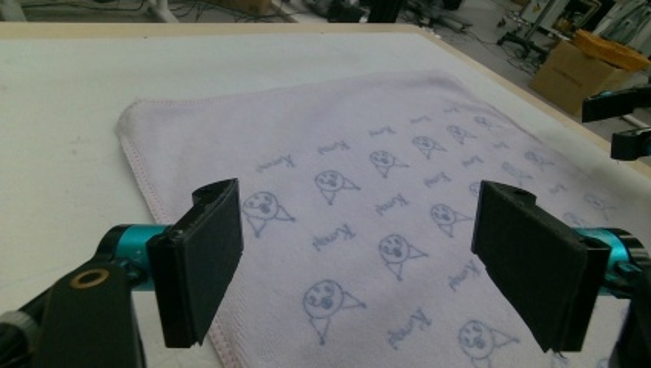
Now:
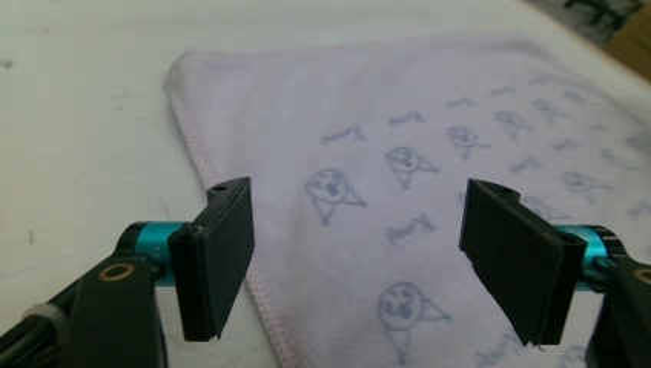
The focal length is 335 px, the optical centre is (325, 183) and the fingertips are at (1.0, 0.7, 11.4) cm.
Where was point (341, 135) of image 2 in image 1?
[274, 164]
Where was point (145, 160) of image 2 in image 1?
[97, 194]
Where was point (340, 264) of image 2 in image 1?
[270, 268]
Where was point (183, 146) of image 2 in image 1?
[132, 181]
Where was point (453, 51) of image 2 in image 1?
[377, 88]
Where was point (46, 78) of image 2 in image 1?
[4, 130]
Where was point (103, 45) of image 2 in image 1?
[58, 98]
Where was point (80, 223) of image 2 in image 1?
[36, 250]
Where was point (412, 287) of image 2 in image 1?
[333, 283]
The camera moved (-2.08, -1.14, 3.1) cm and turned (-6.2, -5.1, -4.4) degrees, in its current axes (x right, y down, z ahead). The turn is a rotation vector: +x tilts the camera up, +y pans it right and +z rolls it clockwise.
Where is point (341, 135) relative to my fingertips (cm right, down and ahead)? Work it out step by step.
Match in image 1: (274, 164)
Lens distortion: small
Without the rotation = (274, 164) rotated by (6.2, 5.1, 4.4) degrees = (307, 125)
Shift in x = 307 - 341 = -34 px
Pixels from centre = 307 - 325 = -18 px
Depth = (focal length * move right - pixels from centre * move ahead) / shift = (335 * (-2.08) - (-18) * 3.1) / (-34) = (-696.8 - (-55.8)) / (-34) = -641 / (-34) = 18.9 cm
Right of the camera = (x - centre x) * depth / focal length = (341 - 325) * 18.9 / 335 = 0.9 cm
Down from the camera = (y - centre y) * depth / focal length = (135 - 183) * 18.9 / 335 = -2.7 cm
Offset = (right, down, depth) - fingertips = (0.9, -2.7, 18.9) - (1.0, 0.7, 11.4) = (-0.1, -3.4, 7.5) cm
Between the fingers? no
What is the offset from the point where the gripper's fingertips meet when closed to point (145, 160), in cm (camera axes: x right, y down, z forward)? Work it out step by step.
Match in image 1: (97, 194)
Lens distortion: small
Without the rotation = (97, 194) rotated by (6.2, 5.1, 4.4) degrees = (138, 142)
Shift in y = 142 - 160 = -18 px
Pixels from centre = 142 - 183 = -41 px
Depth = (focal length * move down - pixels from centre * move ahead) / shift = (335 * (-1.14) - (-41) * 3.1) / (-18) = (-381.9 - (-127.1)) / (-18) = -254.8 / (-18) = 14.2 cm
Right of the camera = (x - centre x) * depth / focal length = (145 - 325) * 14.2 / 335 = -7.6 cm
Down from the camera = (y - centre y) * depth / focal length = (160 - 183) * 14.2 / 335 = -1.0 cm
Offset = (right, down, depth) - fingertips = (-7.6, -1.0, 14.2) - (1.0, 0.7, 11.4) = (-8.6, -1.7, 2.8) cm
Between the fingers? no
